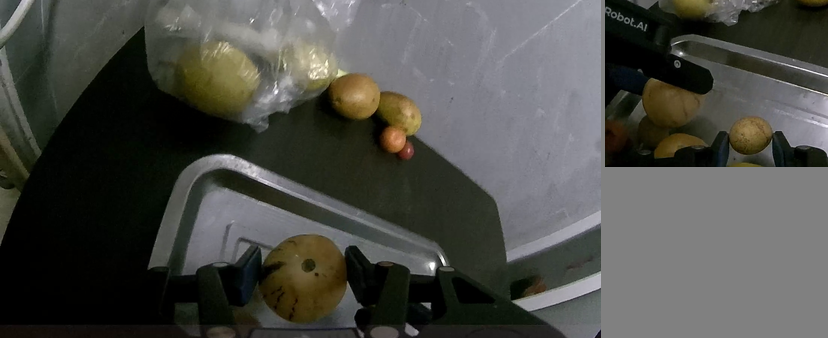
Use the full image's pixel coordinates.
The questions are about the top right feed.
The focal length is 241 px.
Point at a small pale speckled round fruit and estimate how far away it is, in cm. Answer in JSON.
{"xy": [750, 135], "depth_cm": 12.5}
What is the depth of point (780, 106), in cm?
22.1
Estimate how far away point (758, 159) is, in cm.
18.9
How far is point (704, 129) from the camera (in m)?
0.212
